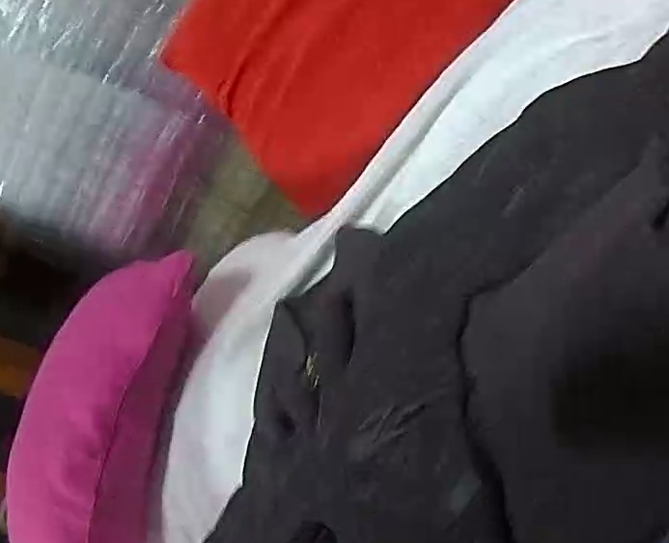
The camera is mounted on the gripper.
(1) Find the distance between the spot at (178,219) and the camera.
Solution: about 91.3 centimetres
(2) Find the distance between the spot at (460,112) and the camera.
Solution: about 37.1 centimetres
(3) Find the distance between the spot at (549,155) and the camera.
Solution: about 21.7 centimetres
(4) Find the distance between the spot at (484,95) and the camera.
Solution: about 35.6 centimetres
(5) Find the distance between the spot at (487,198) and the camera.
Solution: about 24.4 centimetres
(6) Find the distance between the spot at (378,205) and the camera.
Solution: about 42.4 centimetres
